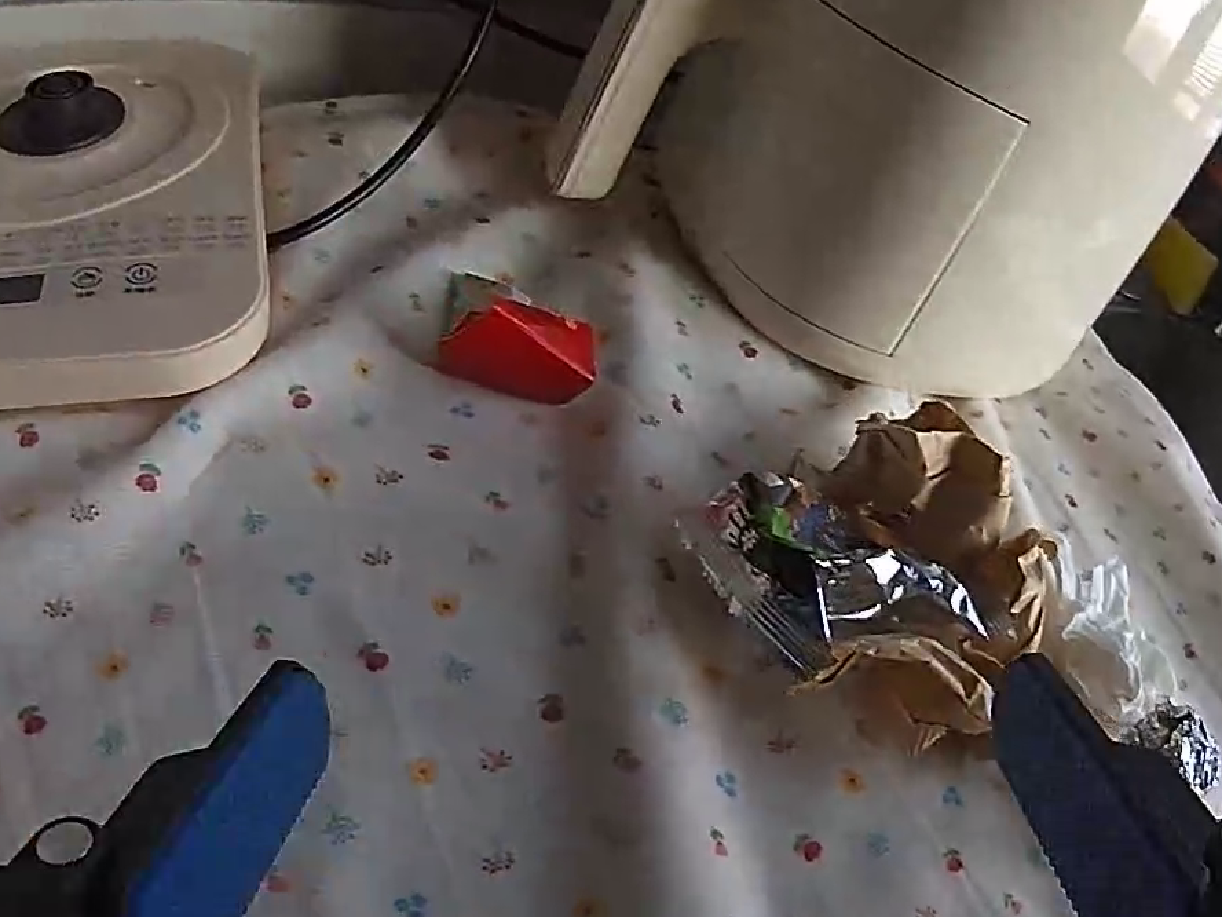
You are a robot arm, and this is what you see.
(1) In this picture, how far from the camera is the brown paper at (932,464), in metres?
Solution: Along the camera's viewing axis, the brown paper at (932,464) is 0.234 metres out.
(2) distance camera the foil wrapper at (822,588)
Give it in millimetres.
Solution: Measured from the camera, the foil wrapper at (822,588) is 217 millimetres away.
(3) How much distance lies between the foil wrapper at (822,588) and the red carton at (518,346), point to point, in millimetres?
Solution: Between the foil wrapper at (822,588) and the red carton at (518,346), the distance is 116 millimetres.
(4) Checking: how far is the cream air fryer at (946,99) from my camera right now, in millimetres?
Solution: Along the camera's viewing axis, the cream air fryer at (946,99) is 255 millimetres out.
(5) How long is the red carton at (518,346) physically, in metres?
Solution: The overall length of the red carton at (518,346) works out to 0.051 metres.
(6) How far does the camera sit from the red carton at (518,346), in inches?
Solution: From the viewpoint of this photo, the red carton at (518,346) is 10.1 inches away.
